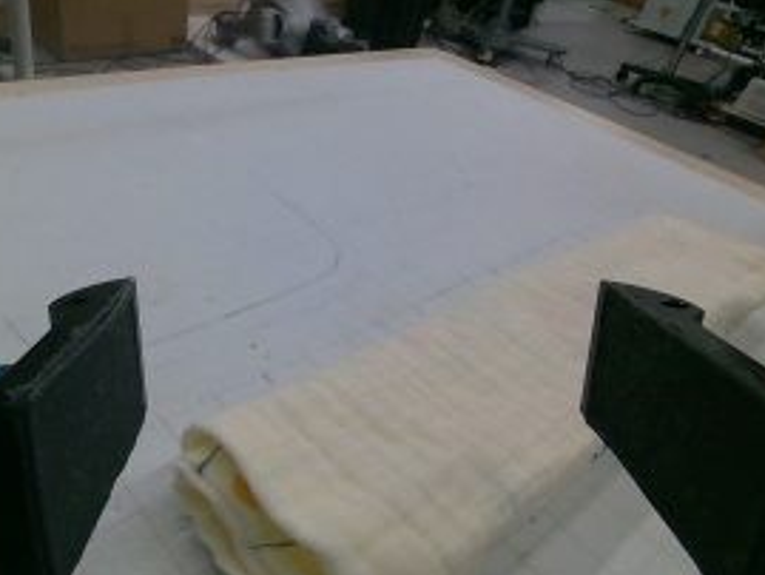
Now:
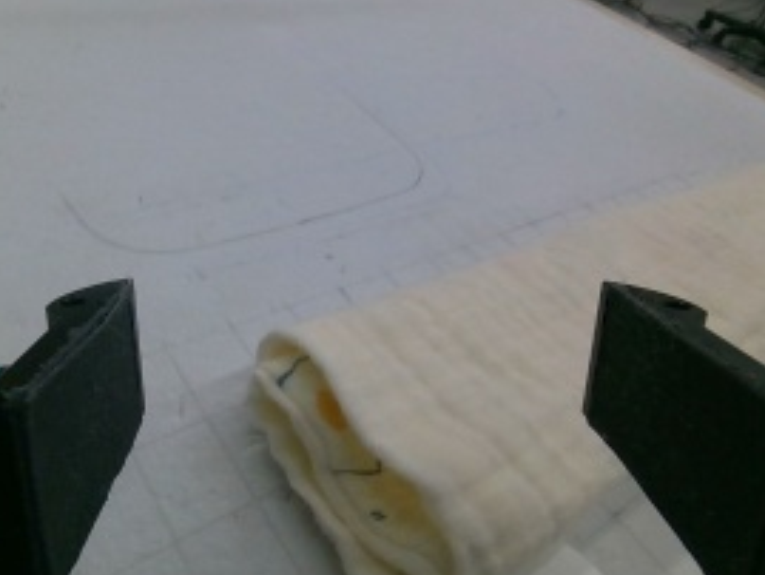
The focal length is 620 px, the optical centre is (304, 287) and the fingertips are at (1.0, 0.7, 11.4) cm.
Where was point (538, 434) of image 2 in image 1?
[431, 492]
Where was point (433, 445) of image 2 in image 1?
[333, 513]
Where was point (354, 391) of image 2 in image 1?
[261, 472]
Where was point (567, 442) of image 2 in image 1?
[457, 496]
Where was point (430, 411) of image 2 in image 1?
[332, 482]
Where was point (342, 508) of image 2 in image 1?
out of view
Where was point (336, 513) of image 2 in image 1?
out of view
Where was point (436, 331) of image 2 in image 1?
[340, 408]
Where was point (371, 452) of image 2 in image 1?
[279, 526]
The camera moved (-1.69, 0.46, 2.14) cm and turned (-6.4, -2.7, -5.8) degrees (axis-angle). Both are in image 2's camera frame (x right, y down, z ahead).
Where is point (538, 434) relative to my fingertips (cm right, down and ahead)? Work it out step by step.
Match in image 1: (431, 492)
Lens distortion: small
With the camera's turn undone = (431, 492) rotated by (6.4, 2.7, 5.8) degrees = (440, 432)
Shift in x = 440 − 538 = -98 px
Pixels from centre = 440 − 304 = 136 px
Depth = (focal length × move right − pixels from centre × move ahead) ÷ shift = (620 × (-1.69) − 136 × 2.14) ÷ (-98) = (-1047.8 − 291.04) ÷ (-98) = -1338.84 ÷ (-98) = 13.7 cm
Right of the camera = (x − centre x) × depth ÷ focal length = (538 − 304) × 13.7 ÷ 620 = 5.2 cm
Down from the camera = (y − centre y) × depth ÷ focal length = (434 − 287) × 13.7 ÷ 620 = 3.2 cm
Offset = (right, down, depth) − fingertips = (5.2, 3.2, 13.7) − (1.0, 0.7, 11.4) = (4.2, 2.5, 2.3) cm
Between the fingers? no
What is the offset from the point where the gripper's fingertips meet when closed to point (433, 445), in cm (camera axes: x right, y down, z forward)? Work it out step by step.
Match in image 1: (333, 513)
Lens distortion: small
With the camera's turn undone = (333, 513) rotated by (6.4, 2.7, 5.8) degrees = (342, 441)
Shift in x = 342 − 433 = -91 px
Pixels from centre = 342 − 304 = 38 px
Depth = (focal length × move right − pixels from centre × move ahead) ÷ shift = (620 × (-1.69) − 38 × 2.14) ÷ (-91) = (-1047.8 − 81.32) ÷ (-91) = -1129.12 ÷ (-91) = 12.4 cm
Right of the camera = (x − centre x) × depth ÷ focal length = (433 − 304) × 12.4 ÷ 620 = 2.6 cm
Down from the camera = (y − centre y) × depth ÷ focal length = (445 − 287) × 12.4 ÷ 620 = 3.2 cm
Offset = (right, down, depth) − fingertips = (2.6, 3.2, 12.4) − (1.0, 0.7, 11.4) = (1.6, 2.5, 1.0) cm
Between the fingers? no
